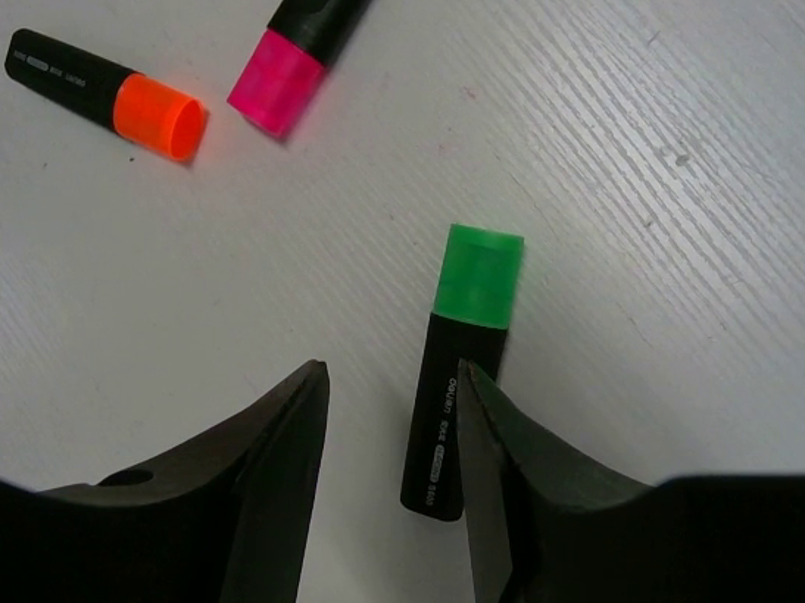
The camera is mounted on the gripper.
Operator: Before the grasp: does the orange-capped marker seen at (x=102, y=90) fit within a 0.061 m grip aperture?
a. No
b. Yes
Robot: b. Yes
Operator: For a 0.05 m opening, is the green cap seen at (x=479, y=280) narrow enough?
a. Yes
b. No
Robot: a. Yes
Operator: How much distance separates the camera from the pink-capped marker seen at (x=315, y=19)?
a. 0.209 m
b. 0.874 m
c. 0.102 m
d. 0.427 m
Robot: a. 0.209 m
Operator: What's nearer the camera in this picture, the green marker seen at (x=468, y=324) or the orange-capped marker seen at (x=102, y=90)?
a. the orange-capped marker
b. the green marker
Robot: b. the green marker
